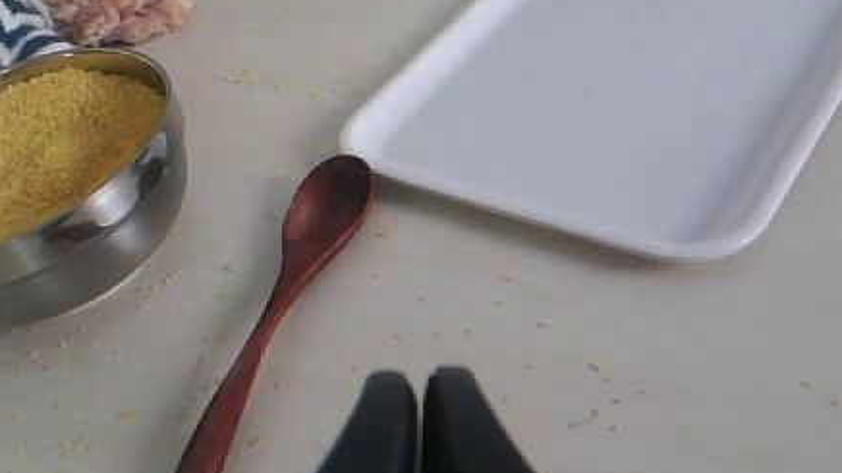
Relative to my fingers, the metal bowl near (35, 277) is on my left.
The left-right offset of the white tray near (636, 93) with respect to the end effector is ten centimetres to the right.
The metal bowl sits thirty-five centimetres from the camera.
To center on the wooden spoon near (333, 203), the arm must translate left.
